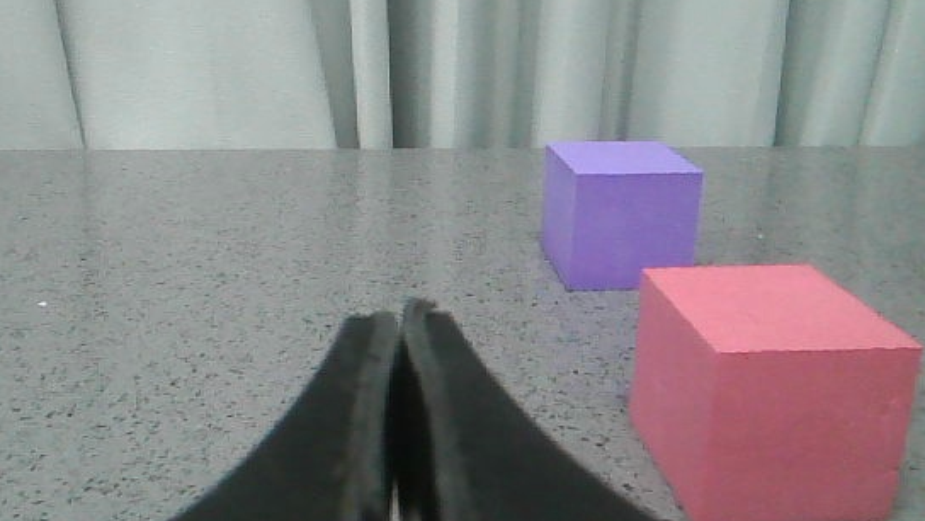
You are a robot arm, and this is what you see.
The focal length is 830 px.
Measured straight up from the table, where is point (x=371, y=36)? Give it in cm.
approximately 8.8 centimeters

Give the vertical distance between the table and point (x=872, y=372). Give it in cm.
approximately 5.1 centimeters

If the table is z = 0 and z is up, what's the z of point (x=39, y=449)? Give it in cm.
approximately 0.0 centimeters

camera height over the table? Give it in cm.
approximately 17.1 centimeters

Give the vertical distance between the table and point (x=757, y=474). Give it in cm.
approximately 1.9 centimeters

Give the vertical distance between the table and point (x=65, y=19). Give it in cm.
approximately 10.1 centimeters

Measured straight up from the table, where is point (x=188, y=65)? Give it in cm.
approximately 6.6 centimeters

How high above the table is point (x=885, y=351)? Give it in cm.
approximately 5.8 centimeters

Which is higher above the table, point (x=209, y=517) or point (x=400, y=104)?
point (x=209, y=517)

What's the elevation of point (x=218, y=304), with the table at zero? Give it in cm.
approximately 0.0 centimeters

